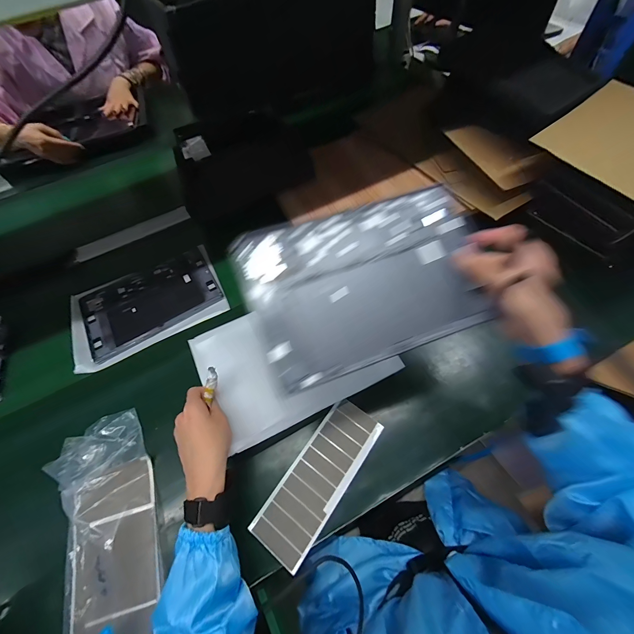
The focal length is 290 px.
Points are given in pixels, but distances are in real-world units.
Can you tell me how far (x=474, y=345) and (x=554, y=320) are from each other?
0.591 ft

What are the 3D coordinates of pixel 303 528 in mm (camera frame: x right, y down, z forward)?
(-18, 283, 391)

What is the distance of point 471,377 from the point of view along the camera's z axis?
0.465 metres

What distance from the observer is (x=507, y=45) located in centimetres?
85.3

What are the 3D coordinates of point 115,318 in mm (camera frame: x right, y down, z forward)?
(-395, 3, 570)

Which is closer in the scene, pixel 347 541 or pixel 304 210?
pixel 347 541

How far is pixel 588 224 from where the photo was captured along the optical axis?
517mm

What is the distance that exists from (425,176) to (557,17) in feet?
3.895

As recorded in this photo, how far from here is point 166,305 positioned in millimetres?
580

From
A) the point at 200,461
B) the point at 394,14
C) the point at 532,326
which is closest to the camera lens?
the point at 532,326

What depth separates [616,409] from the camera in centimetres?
31.2

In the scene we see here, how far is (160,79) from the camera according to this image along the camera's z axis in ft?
3.550

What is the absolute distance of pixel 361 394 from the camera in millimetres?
464

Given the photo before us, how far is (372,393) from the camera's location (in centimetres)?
46.5

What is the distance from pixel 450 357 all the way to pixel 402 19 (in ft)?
3.746

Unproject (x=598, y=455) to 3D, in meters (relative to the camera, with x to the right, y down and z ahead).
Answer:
(0.282, 0.139, 0.292)

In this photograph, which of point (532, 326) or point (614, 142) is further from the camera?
point (614, 142)

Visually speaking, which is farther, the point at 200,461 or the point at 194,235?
the point at 194,235

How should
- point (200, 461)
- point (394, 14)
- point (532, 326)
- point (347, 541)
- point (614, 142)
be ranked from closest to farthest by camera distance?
1. point (532, 326)
2. point (200, 461)
3. point (347, 541)
4. point (614, 142)
5. point (394, 14)

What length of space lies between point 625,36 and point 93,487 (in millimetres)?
1176

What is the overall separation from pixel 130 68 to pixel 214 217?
0.735 metres

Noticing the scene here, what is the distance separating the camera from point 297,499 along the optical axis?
40.6 cm

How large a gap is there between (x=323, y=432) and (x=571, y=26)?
5.309ft
